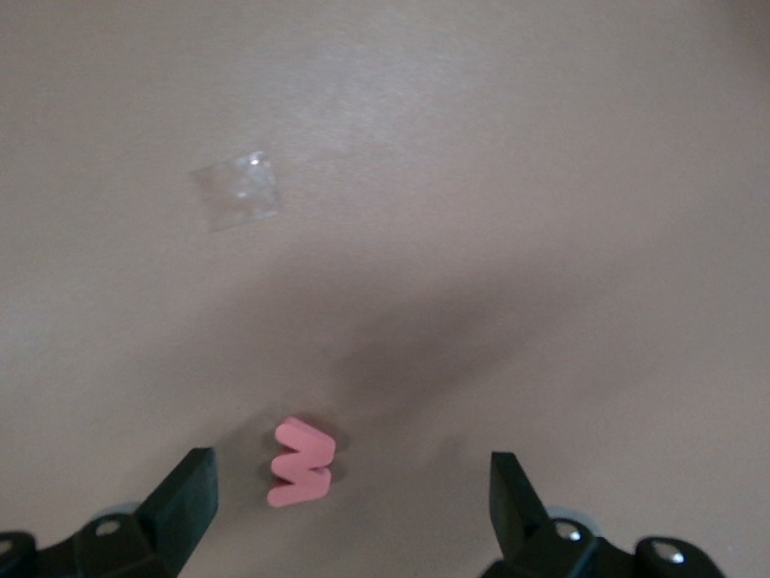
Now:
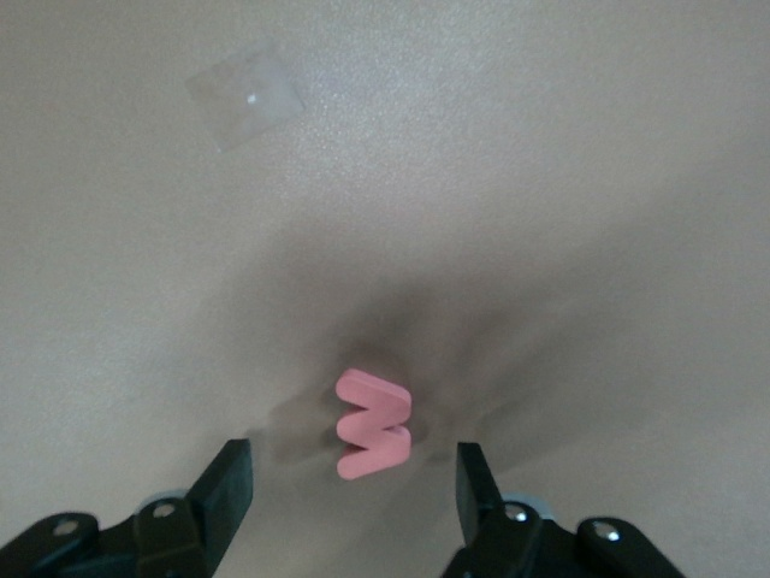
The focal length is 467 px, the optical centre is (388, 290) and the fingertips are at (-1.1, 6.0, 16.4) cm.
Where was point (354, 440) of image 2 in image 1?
[284, 475]
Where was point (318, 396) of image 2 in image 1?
[259, 436]
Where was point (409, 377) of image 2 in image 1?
[336, 429]
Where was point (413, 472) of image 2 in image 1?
[330, 506]
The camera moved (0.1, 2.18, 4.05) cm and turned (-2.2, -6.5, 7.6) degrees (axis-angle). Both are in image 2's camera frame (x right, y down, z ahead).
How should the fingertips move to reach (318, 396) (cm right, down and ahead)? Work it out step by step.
In image 1: (259, 436)
Lens distortion: small
Corrected for the turn = (259, 436) rotated by (2.2, 6.5, -7.6) degrees = (334, 425)
Disparity in y = 425 - 396 = 29 px
Pixels from centre = 425 - 290 = 135 px
Depth = (focal length · move down - pixels from centre · move ahead) / disparity = (467 · 2.18 - 135 · 4.05) / 29 = (1018.06 - 546.75) / 29 = 471.31 / 29 = 16.3 cm
Right of the camera = (x - centre x) · depth / focal length = (318 - 388) · 16.3 / 467 = -2.4 cm
Down from the camera = (y - centre y) · depth / focal length = (396 - 290) · 16.3 / 467 = 3.7 cm
From the fingertips = (right, down, depth) - fingertips = (-2.4, 3.7, 16.3) - (-1.1, 6.0, 16.4) = (-1.3, -2.3, -0.1) cm
Would closing now pinch that exact spot? no
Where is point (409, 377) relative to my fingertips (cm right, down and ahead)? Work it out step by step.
In image 1: (336, 429)
Lens distortion: small
Corrected for the turn = (336, 429) rotated by (2.2, 6.5, -7.6) degrees = (407, 411)
Disparity in y = 411 - 377 = 34 px
Pixels from centre = 411 - 290 = 121 px
Depth = (focal length · move down - pixels from centre · move ahead) / disparity = (467 · 2.18 - 121 · 4.05) / 34 = (1018.06 - 490.05) / 34 = 528.01 / 34 = 15.5 cm
Right of the camera = (x - centre x) · depth / focal length = (409 - 388) · 15.5 / 467 = 0.7 cm
Down from the camera = (y - centre y) · depth / focal length = (377 - 290) · 15.5 / 467 = 2.9 cm
From the fingertips = (right, down, depth) - fingertips = (0.7, 2.9, 15.5) - (-1.1, 6.0, 16.4) = (1.8, -3.1, -0.9) cm
Would closing now pinch that exact spot? no
